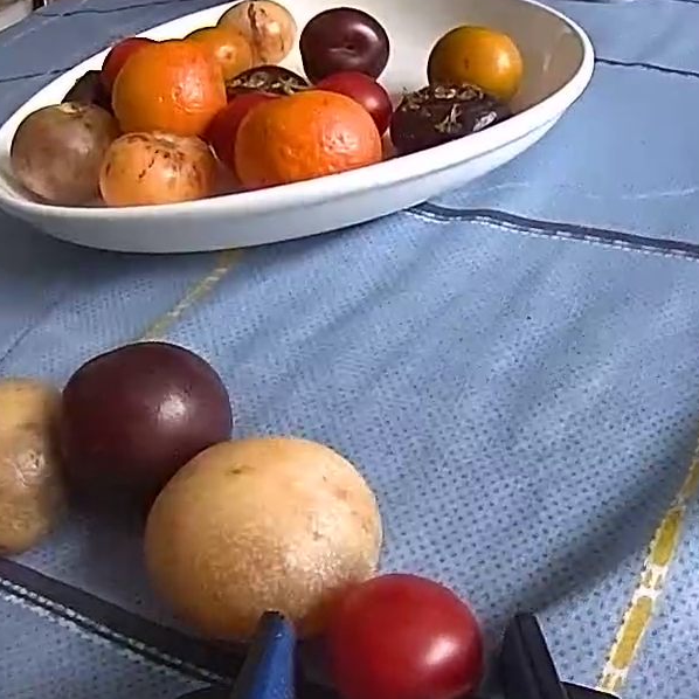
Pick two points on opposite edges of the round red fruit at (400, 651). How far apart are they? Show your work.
True size ≈ 2.6 cm
Edge pixels: (328, 666), (480, 636)
Apparent size = √((480 - 328)² + (666 - 636)²) = 155 px
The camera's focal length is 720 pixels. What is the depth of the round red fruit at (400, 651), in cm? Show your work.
Depth = focal length · true size / apparent size = 720 · 2.6 / 155 = 12.1 cm
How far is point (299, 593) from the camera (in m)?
0.125
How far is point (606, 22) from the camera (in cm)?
36.4
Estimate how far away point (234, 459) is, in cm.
13.6
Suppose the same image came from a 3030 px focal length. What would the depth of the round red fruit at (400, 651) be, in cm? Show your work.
Depth = focal length · true size / apparent size = 3030 · 2.6 / 155 = 50.8 cm
